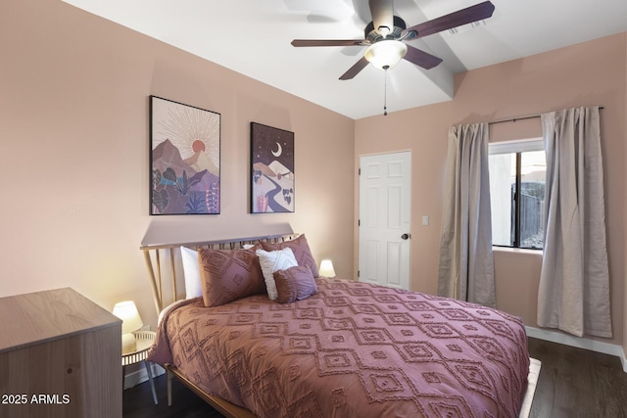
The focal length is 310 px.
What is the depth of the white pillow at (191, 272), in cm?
236.9
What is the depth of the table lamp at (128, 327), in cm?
211.1
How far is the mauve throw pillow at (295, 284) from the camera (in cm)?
234.8
